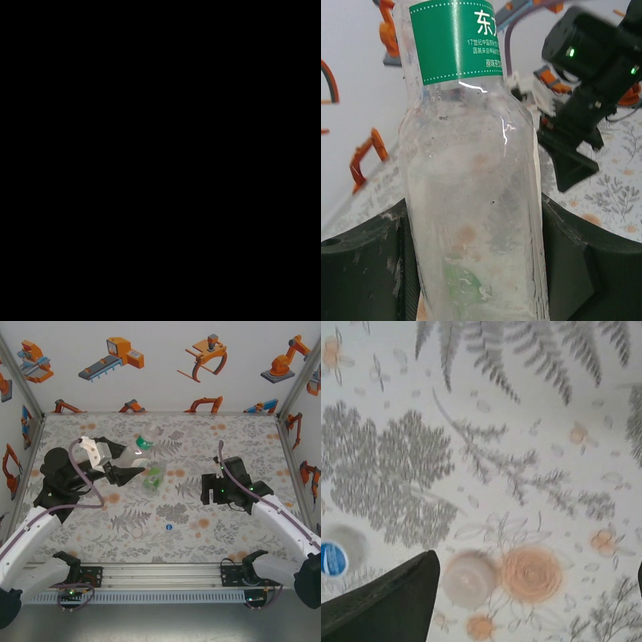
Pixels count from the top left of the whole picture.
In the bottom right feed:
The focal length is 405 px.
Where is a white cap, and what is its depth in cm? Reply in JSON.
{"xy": [469, 577], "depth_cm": 26.1}
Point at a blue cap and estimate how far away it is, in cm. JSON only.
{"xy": [330, 558], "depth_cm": 27.0}
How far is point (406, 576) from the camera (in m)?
0.12
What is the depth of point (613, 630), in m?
0.26
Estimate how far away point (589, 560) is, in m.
0.25
